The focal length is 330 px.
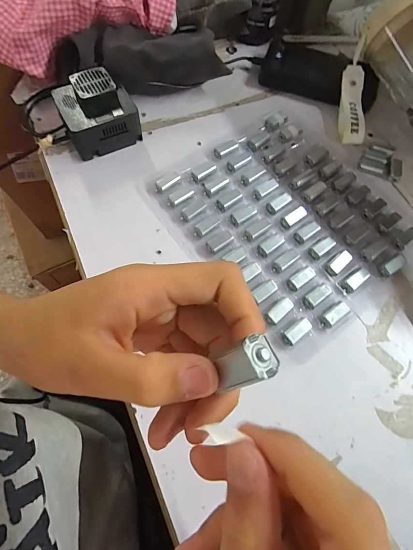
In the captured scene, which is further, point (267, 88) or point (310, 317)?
point (267, 88)

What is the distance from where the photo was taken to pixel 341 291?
1.094 feet

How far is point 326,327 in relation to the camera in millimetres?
319

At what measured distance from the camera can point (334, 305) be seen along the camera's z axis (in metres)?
0.33

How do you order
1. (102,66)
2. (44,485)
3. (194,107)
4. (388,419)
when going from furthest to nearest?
(194,107) > (102,66) > (388,419) > (44,485)

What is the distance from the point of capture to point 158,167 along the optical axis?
382 millimetres

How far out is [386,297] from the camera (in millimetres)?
338

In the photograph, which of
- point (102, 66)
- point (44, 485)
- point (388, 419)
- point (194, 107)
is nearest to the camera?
point (44, 485)

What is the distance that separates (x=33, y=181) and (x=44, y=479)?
493 mm

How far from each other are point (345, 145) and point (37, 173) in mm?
489

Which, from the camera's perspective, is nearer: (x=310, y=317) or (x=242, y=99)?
(x=310, y=317)

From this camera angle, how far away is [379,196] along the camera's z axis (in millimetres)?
379

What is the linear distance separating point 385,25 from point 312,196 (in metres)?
0.22

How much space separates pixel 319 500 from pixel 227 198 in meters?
0.31

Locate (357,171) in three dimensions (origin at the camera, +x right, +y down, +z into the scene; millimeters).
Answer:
(183, -125, 394)

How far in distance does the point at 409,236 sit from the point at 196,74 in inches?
12.61

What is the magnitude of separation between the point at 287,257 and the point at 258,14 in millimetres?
359

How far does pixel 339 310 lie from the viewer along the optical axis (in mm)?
321

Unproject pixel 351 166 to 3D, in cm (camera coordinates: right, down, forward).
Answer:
(17.7, -13.2, 39.6)

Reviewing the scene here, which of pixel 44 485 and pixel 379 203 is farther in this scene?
pixel 379 203

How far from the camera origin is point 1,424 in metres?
0.22

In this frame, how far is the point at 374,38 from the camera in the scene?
39.0 cm

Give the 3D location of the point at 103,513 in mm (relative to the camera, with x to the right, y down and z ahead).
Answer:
(-108, 251, 351)
